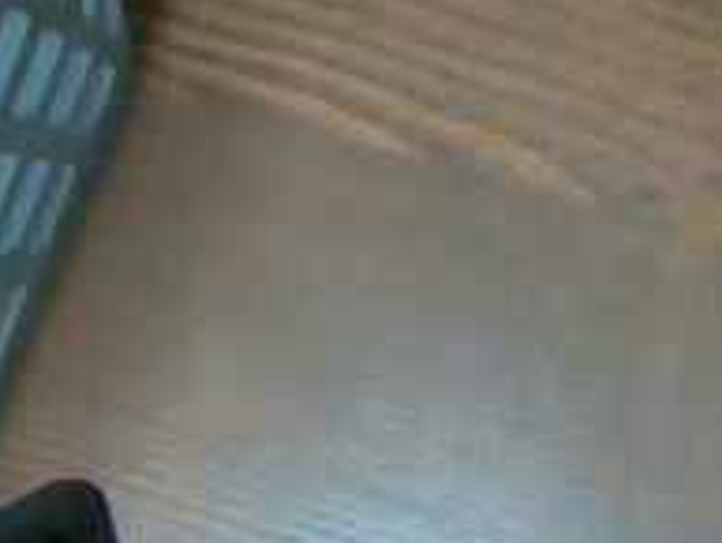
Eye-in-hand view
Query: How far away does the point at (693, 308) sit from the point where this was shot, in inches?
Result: That's 15.6 inches.
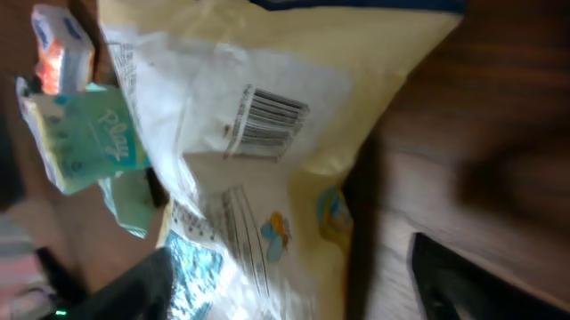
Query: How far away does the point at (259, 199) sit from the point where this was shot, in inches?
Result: That's 3.8 inches.
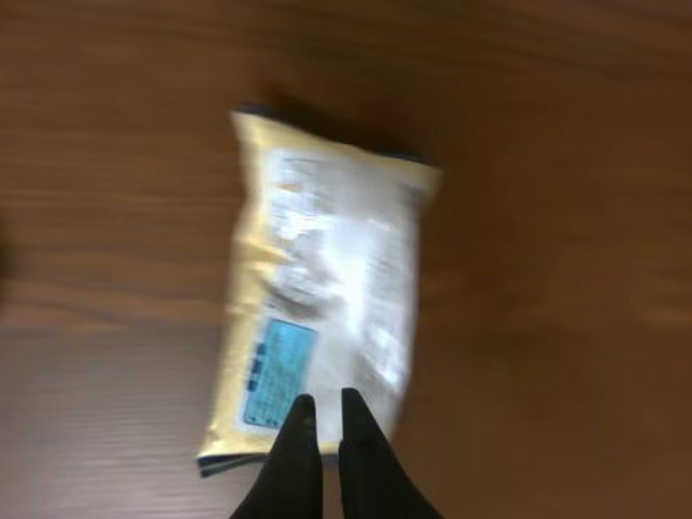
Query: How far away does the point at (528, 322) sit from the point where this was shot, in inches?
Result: That's 14.2 inches.
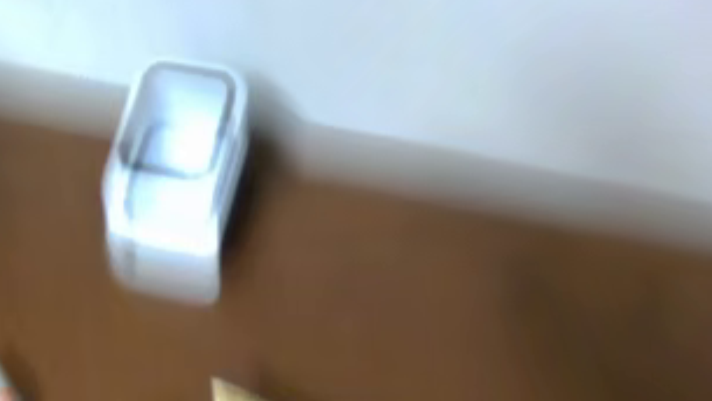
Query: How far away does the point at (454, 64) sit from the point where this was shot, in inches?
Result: That's 21.0 inches.
